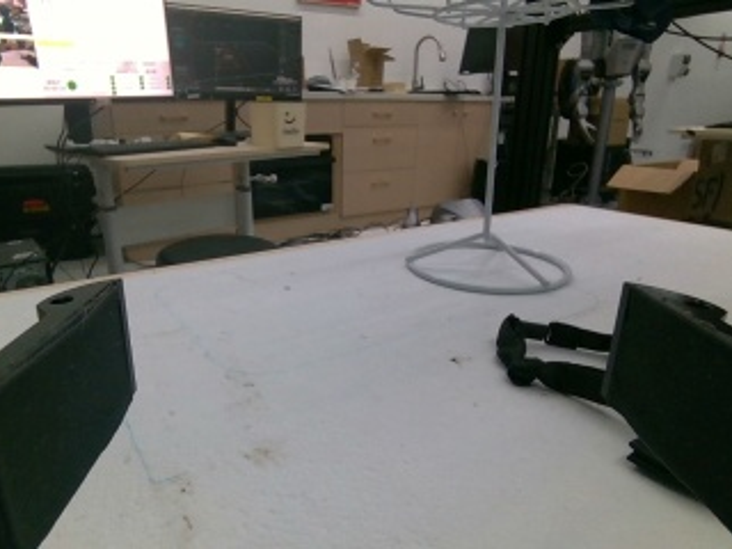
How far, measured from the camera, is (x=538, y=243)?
52.9 cm

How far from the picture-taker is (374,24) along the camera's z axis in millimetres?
3140

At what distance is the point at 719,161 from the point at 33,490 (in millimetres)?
2641

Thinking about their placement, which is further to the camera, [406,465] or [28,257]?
[28,257]

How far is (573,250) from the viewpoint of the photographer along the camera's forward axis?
1.664 ft

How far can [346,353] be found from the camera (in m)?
0.287

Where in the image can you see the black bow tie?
(547,353)

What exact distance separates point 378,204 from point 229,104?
141.0 centimetres

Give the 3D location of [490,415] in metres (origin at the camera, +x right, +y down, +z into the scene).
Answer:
(0.057, 0.065, 0.237)

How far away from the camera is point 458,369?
276mm

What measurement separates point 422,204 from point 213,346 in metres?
3.194

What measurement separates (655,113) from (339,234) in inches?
110.23

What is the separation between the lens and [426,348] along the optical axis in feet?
0.976

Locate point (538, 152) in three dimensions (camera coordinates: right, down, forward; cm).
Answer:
(69.7, -49.9, 209.4)

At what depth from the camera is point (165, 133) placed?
2.365 metres

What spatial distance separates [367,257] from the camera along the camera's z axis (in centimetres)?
46.7

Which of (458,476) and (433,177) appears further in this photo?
(433,177)

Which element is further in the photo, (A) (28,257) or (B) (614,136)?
(B) (614,136)
